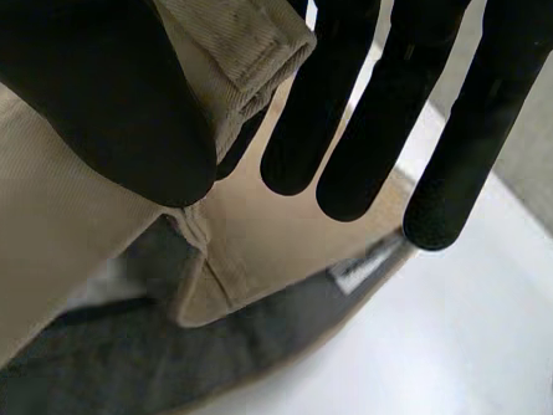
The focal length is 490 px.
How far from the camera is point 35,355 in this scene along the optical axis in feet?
0.537

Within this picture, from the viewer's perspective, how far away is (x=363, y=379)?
24.0cm

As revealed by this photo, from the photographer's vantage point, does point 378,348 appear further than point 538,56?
Yes

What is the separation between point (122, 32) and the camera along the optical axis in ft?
0.221

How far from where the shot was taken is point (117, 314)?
0.619 ft

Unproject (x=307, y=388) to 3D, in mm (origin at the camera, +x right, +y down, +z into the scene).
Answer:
(14, 81, 216)

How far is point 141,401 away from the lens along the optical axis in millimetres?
171

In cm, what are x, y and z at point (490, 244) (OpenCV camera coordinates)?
(20.2, 3.5, 45.9)

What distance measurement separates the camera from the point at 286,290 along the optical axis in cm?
24.6

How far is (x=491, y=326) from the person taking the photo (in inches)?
13.99

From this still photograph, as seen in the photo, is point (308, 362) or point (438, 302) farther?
point (438, 302)

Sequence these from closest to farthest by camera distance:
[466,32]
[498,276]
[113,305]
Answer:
[113,305] → [498,276] → [466,32]

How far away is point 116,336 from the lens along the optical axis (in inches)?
7.19

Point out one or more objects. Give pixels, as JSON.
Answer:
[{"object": "waistband", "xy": [242, 45]}]

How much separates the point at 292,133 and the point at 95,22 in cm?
8.4

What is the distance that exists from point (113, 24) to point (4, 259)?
0.257 ft

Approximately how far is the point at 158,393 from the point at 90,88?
0.455 feet
